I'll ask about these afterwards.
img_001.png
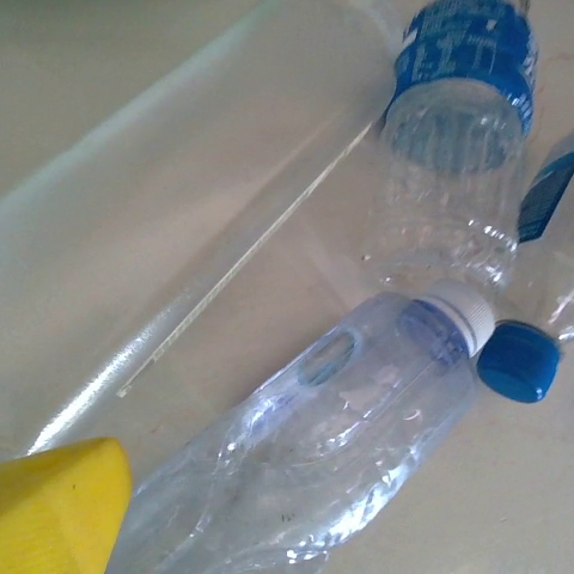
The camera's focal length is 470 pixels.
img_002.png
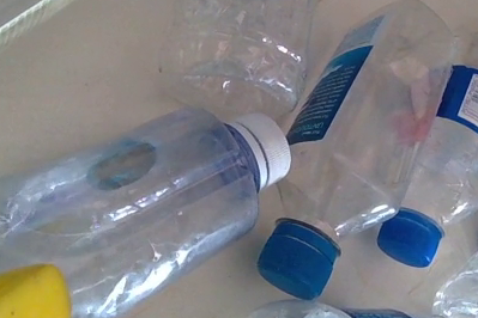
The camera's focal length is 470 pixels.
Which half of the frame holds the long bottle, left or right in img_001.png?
Left.
